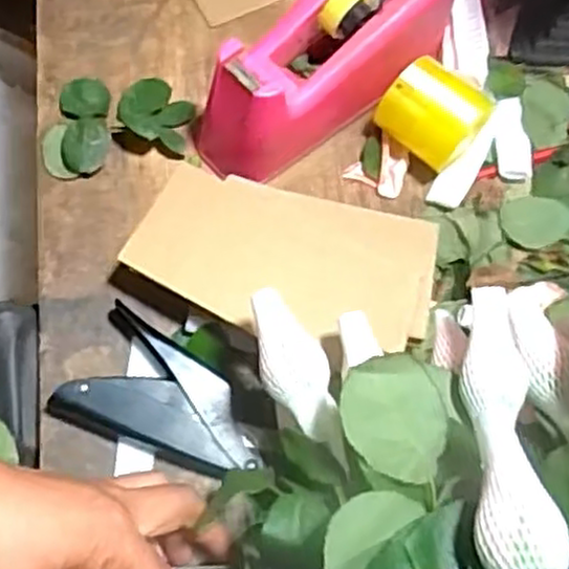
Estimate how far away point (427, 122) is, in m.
0.50
